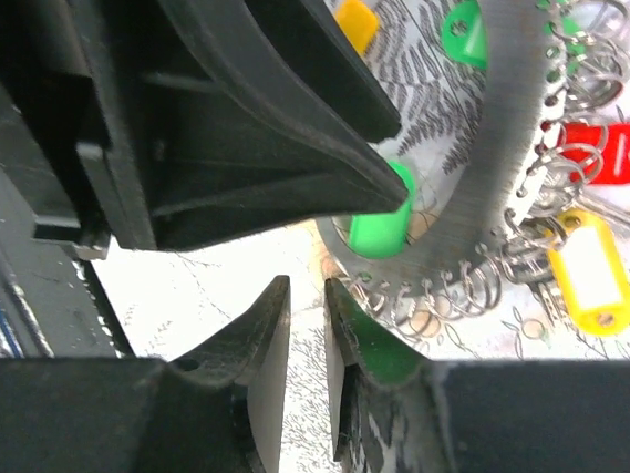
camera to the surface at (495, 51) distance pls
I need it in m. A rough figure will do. 0.15 m
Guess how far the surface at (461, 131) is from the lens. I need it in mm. 167 mm
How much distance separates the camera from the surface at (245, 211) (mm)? 127 mm
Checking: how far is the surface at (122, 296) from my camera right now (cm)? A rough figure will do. 21 cm
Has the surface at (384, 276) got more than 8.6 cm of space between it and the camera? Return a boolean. true
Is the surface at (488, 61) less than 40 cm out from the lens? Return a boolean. true
